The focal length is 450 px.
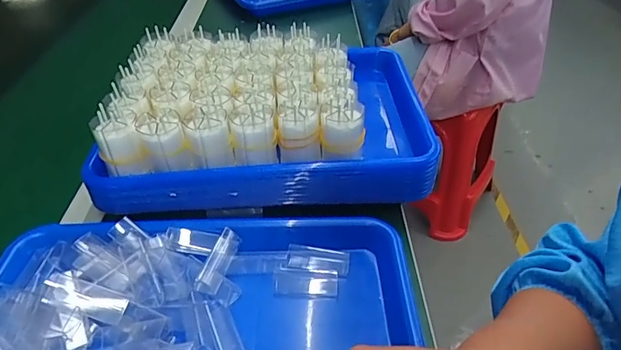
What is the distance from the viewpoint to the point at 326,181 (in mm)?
413

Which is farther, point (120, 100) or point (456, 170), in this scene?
point (456, 170)

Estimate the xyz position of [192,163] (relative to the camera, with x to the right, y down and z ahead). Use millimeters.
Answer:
(-110, -11, 424)

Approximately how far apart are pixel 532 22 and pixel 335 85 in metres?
0.784

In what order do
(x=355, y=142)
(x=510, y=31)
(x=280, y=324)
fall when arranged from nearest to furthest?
(x=280, y=324) → (x=355, y=142) → (x=510, y=31)

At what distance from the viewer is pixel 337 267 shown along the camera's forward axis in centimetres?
39.4

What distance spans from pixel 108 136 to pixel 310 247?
0.202m

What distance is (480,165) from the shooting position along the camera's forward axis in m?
1.323

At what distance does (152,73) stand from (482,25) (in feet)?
2.494

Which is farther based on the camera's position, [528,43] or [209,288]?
[528,43]

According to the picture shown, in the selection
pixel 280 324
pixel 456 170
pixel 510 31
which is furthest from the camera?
pixel 456 170

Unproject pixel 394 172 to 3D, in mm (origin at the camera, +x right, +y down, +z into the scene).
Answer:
(78, -2, 410)

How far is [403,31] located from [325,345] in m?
0.965

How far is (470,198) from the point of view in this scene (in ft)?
4.302

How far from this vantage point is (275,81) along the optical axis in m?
0.464

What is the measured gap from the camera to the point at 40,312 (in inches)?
12.63

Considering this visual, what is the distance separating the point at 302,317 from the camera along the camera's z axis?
0.365 metres

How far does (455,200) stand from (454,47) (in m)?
0.484

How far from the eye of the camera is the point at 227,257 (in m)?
0.391

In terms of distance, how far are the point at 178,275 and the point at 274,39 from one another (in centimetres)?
29.8

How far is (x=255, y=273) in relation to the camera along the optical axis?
0.391m

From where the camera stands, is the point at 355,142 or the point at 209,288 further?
the point at 355,142

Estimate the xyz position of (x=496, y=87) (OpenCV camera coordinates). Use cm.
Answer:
(45.6, -21.4, 107.3)
